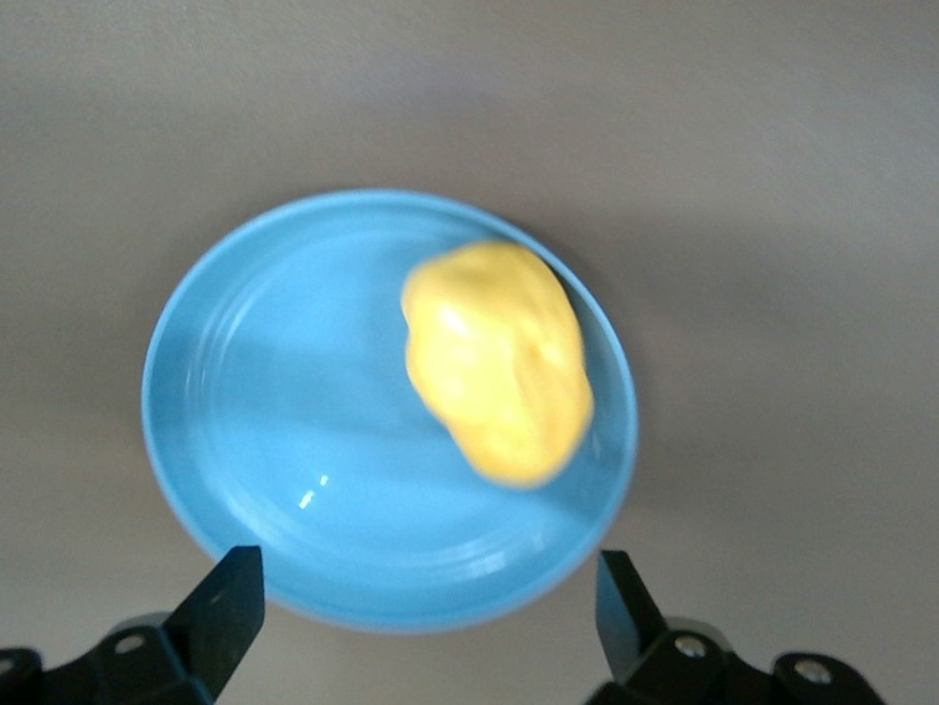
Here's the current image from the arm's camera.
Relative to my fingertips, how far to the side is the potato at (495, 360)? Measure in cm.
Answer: 1.8 cm to the right.
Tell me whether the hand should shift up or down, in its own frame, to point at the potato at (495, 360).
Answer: Up.
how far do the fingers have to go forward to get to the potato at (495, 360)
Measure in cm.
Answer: 2.4 cm.
